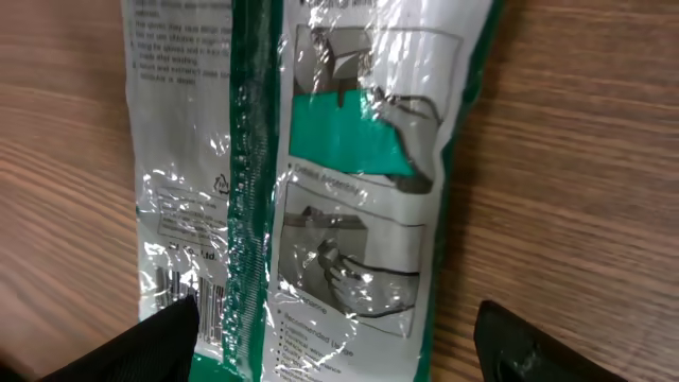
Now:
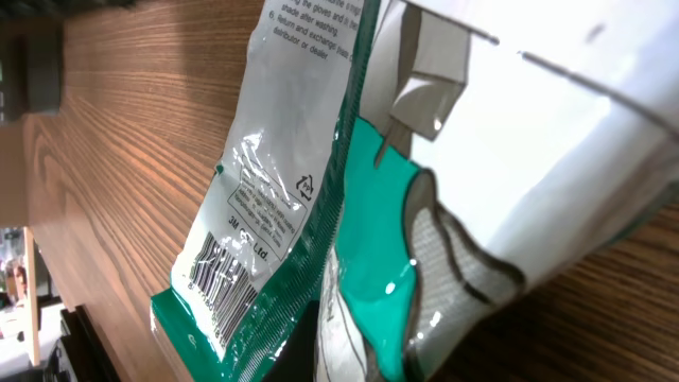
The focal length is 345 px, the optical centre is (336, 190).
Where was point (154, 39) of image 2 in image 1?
[5, 51]
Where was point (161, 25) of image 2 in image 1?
[13, 37]
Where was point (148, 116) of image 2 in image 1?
[19, 131]
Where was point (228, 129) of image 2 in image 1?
[124, 148]
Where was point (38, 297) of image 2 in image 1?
out of view
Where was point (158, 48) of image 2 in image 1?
[15, 61]
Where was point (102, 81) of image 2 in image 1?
out of view
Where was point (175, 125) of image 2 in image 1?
[60, 142]
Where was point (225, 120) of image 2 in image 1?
[118, 139]
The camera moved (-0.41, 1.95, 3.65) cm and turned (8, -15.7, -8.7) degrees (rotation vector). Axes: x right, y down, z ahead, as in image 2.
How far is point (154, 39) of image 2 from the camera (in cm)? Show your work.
Same point in image 1: (5, 51)
Lens distortion: small
Without the rotation = (5, 51) rotated by (-8, 15.7, 8.7) degrees = (176, 92)
Disparity in y = 92 − 39 = 53 px
Pixels from centre = 92 − 190 = -98 px
Depth = (focal length × move down − pixels from centre × move ahead) ÷ disparity = (345 × 1.95 − (-98) × 3.65) ÷ 53 = (672.75 − (-357.7)) ÷ 53 = 1030.45 ÷ 53 = 19.4 cm
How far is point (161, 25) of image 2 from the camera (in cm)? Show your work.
Same point in image 1: (13, 37)
Lens distortion: small
Without the rotation = (13, 37) rotated by (-8, 15.7, 8.7) degrees = (184, 81)
Disparity in y = 81 − 25 = 56 px
Pixels from centre = 81 − 190 = -109 px
Depth = (focal length × move down − pixels from centre × move ahead) ÷ disparity = (345 × 1.95 − (-109) × 3.65) ÷ 56 = (672.75 − (-397.85)) ÷ 56 = 1070.6 ÷ 56 = 19.1 cm
